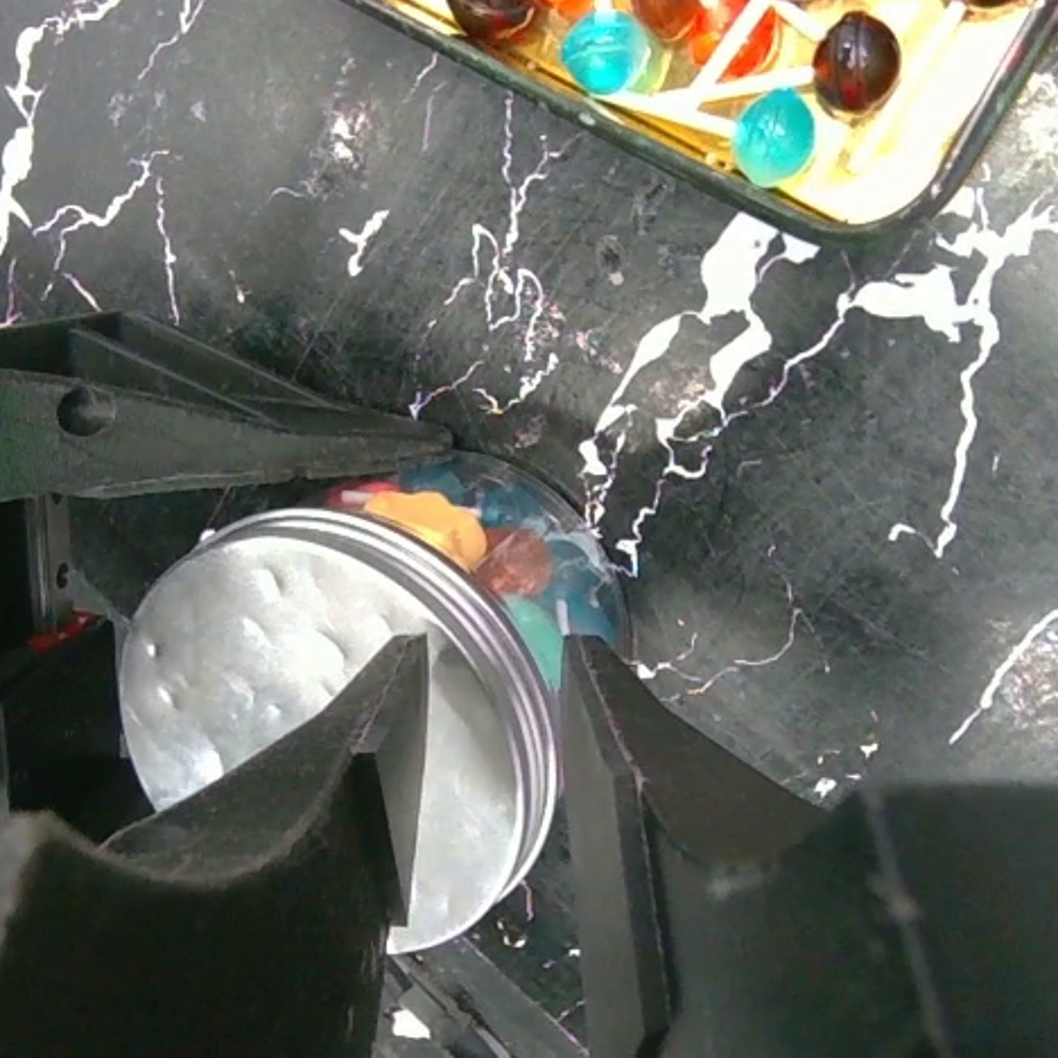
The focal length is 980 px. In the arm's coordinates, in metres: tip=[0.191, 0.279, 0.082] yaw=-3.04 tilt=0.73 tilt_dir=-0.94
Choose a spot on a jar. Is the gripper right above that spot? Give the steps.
Jar: at (441, 550)
Going straight down, the gripper lands at: (509, 637)
Error right in the picture: about -0.014 m
Error up in the picture: about 0.011 m
Picture right, in the arm's axes = (cos(yaw), sin(yaw)) = (cos(-3.04), sin(-3.04)) = (-0.995, -0.101)
Picture up, in the arm's axes = (-sin(yaw), cos(yaw)) = (0.101, -0.995)
Move = error right * picture right + error up * picture up = -0.014 * (-0.995, -0.101) + 0.011 * (0.101, -0.995) = (0.015, -0.010) m
Target = tip + move = (0.191, 0.279) + (0.015, -0.010) = (0.206, 0.269) m
Length of the move = sqrt(0.015^2 + (-0.010)^2) = 0.018 m
Lined up (within 0.02 m)? 0.018 < 0.02, so yes
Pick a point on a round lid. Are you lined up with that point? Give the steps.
Round lid: at (267, 618)
Going straight down, the gripper lands at: (509, 637)
Error right in the picture: about -0.041 m
Error up in the picture: about -0.001 m
Picture right, in the arm's axes = (cos(yaw), sin(yaw)) = (cos(-3.04), sin(-3.04)) = (-0.995, -0.101)
Picture up, in the arm's axes = (-sin(yaw), cos(yaw)) = (0.101, -0.995)
Move = error right * picture right + error up * picture up = -0.041 * (-0.995, -0.101) + (-0.001) * (0.101, -0.995) = (0.041, 0.005) m
Target = tip + move = (0.191, 0.279) + (0.041, 0.005) = (0.232, 0.284) m
Length of the move = sqrt(0.041^2 + 0.005^2) = 0.041 m
Lined up (within 0.02 m)? 0.041 >= 0.02, so no
